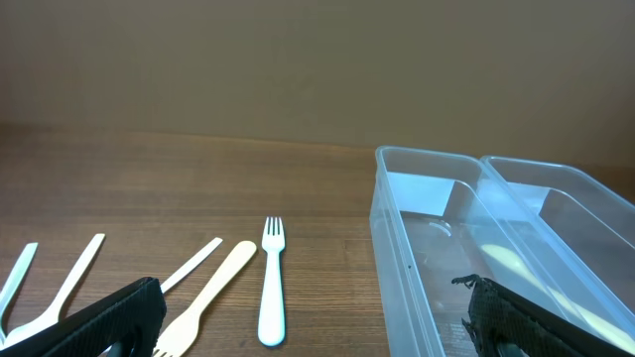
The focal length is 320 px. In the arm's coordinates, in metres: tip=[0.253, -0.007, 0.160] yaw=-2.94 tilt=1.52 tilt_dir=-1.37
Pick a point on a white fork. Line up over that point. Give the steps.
White fork: pixel (272, 302)
Spot straight below the gripper: below the image
Gap right in the image ≈ -0.023 m
Gap up in the image ≈ 0.133 m
Image right, in the arm's axes = (cos(yaw), sin(yaw)) = (cos(-2.94), sin(-2.94)) = (-0.980, -0.200)
Image up, in the arm's axes = (-sin(yaw), cos(yaw)) = (0.200, -0.980)
Move = gap right × image right + gap up × image up = -0.023 × (-0.980, -0.200) + 0.133 × (0.200, -0.980) = (0.049, -0.126) m
Target = tip + move = (0.253, -0.007) + (0.049, -0.126) = (0.302, -0.133) m
Distance to move = √(0.049² + (-0.126)²) = 0.135 m
Lined up to begin with (within 0.02 m)? 0.135 ≥ 0.02, so no
